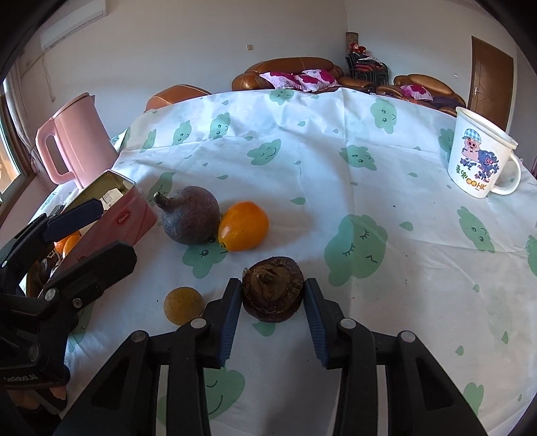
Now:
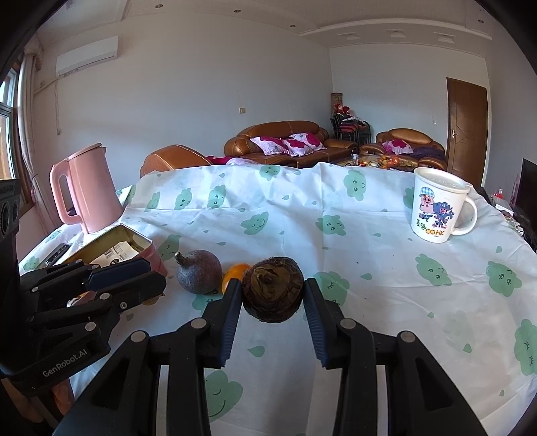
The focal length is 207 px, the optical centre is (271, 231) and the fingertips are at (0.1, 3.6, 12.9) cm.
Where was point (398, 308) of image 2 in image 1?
[443, 273]
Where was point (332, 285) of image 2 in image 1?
[367, 234]
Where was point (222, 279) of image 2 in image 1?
[219, 223]
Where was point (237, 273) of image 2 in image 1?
[238, 215]
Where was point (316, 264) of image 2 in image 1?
[345, 203]
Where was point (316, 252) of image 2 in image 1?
[343, 187]
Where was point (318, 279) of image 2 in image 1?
[349, 224]
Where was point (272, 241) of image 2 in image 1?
[285, 172]
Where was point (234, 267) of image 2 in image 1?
[234, 207]
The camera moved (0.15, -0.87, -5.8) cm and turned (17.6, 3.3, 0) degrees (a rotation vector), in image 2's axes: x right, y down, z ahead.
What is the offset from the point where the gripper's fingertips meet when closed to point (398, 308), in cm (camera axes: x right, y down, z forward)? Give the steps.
In image 1: (443, 273)
Lens distortion: too large to triangulate
Depth by eye ≈ 16.6 cm
Right of the camera ≈ 12.6 cm
Down from the camera ≈ 7.6 cm
Offset = (right, down, depth) - fingertips = (12.6, 7.6, 16.6) - (0.1, 3.6, 12.9) = (12.5, 4.0, 3.7) cm
Would closing now pinch that exact spot? no
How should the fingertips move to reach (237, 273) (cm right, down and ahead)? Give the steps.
In image 1: (238, 215)
Lens distortion: small
With the camera's turn undone = (238, 215) rotated by (-17.6, -3.3, 0) degrees = (225, 280)
Shift in x = 225 - 237 = -12 px
Pixels from centre = 225 - 271 = -46 px
Depth = (focal length · move right - pixels from centre · move ahead) / shift = (207 · 0.15 - (-46) · (-5.8)) / (-12) = (31.05 - 266.8) / (-12) = -235.75 / (-12) = 19.6 cm
Right of the camera = (x - centre x) · depth / focal length = (237 - 271) · 19.6 / 207 = -3.2 cm
Down from the camera = (y - centre y) · depth / focal length = (273 - 231) · 19.6 / 207 = 4.0 cm
Offset = (right, down, depth) - fingertips = (-3.2, 4.0, 19.6) - (0.1, 3.6, 12.9) = (-3.3, 0.4, 6.7) cm
Would closing now pinch that exact spot? no
